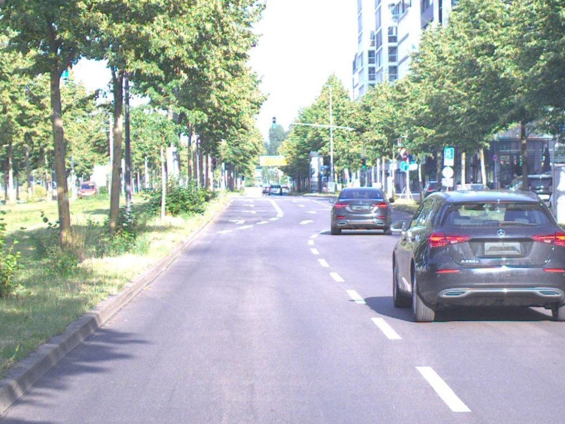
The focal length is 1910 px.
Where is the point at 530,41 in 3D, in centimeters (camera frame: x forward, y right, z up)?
(5137, 666, 456)

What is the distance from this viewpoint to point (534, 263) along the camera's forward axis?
19766 mm

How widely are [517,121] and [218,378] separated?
4525 cm

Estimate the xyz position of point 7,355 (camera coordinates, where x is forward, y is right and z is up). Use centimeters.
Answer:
(1556, -224, -115)

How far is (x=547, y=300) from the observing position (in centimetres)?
1979

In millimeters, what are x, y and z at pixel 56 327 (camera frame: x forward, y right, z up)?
(18431, -2178, -1107)

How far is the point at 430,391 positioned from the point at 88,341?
4150mm

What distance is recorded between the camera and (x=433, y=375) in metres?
15.5

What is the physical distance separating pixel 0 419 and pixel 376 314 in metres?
11.6

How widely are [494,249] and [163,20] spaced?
49.2 feet

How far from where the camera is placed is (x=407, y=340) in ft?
63.2

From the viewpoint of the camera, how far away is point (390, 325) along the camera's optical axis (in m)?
21.0

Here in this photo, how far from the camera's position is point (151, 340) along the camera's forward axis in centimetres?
1930

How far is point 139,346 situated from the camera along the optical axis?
60.6 feet

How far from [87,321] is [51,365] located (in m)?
4.29

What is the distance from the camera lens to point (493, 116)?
198 feet

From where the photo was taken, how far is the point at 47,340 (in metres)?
16.8

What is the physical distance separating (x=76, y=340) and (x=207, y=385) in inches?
114
